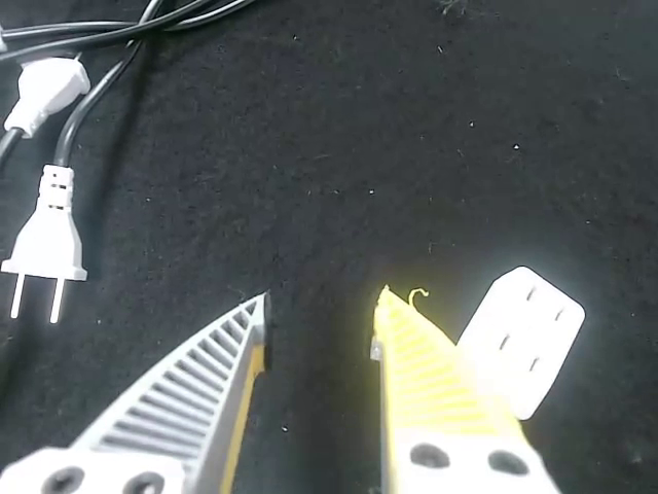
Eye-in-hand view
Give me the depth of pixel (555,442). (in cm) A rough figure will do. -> approximately 17cm
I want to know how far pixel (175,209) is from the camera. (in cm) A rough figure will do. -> approximately 18cm
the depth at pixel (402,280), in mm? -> approximately 182mm
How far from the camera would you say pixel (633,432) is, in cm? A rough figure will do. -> approximately 17cm
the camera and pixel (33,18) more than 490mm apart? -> no
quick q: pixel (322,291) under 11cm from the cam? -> no
